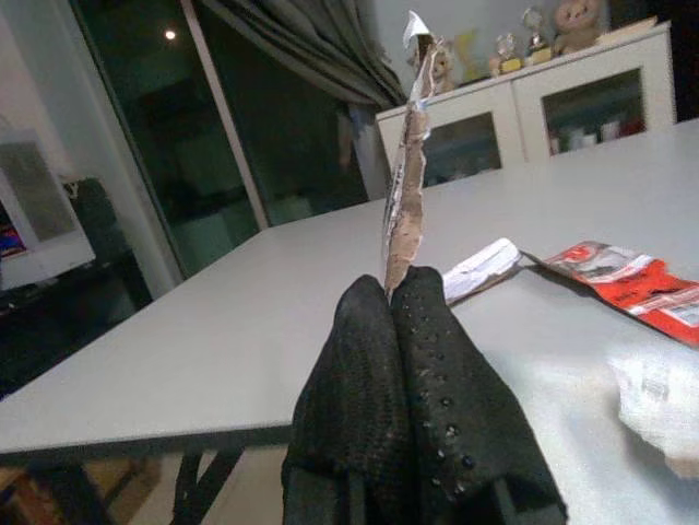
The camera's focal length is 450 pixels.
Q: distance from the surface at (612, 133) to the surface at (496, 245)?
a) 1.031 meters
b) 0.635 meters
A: a
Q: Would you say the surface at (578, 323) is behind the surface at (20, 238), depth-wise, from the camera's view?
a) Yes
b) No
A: b
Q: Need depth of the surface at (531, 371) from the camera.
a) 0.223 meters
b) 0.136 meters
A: a
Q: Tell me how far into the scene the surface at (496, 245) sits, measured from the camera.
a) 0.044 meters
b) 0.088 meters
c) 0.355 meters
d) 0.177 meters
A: c
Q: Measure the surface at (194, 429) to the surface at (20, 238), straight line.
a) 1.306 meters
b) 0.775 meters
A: a
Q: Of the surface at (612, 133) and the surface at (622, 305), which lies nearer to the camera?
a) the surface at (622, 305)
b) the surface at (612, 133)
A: a
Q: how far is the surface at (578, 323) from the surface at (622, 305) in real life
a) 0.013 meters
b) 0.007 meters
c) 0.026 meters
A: c
